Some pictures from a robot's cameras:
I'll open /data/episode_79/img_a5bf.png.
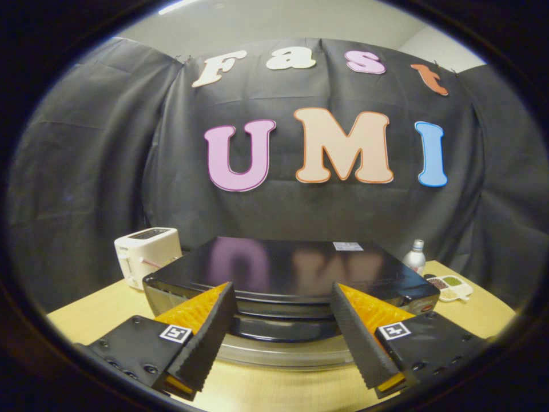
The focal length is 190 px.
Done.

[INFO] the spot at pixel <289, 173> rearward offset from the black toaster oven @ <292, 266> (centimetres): 41.9
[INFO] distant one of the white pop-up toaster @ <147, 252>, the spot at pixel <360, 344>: white pop-up toaster @ <147, 252>
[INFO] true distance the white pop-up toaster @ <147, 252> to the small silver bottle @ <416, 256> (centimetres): 68.1
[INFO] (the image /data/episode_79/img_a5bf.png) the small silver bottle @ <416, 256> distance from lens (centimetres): 35.3
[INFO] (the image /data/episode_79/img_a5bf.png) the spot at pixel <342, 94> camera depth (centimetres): 59.5
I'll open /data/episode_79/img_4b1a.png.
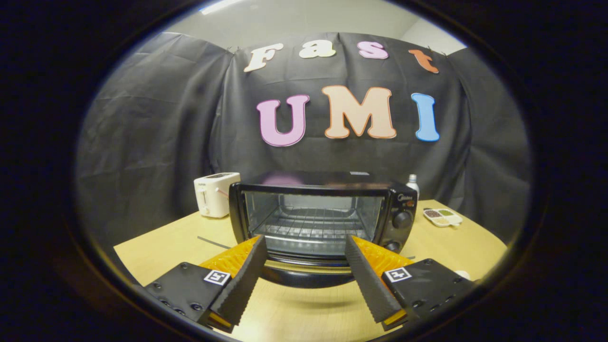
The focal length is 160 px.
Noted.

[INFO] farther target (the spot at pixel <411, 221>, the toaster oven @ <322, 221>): toaster oven @ <322, 221>
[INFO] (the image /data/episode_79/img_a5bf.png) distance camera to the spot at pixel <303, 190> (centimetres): 64.6
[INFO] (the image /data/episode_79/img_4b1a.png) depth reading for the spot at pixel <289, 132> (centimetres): 77.1
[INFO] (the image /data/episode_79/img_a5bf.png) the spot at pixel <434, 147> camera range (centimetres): 53.5
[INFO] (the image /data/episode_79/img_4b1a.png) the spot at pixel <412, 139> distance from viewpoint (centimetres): 66.0
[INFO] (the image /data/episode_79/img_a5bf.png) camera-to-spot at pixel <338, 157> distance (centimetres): 61.6
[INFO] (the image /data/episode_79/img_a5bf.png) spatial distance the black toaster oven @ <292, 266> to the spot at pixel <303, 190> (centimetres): 45.0
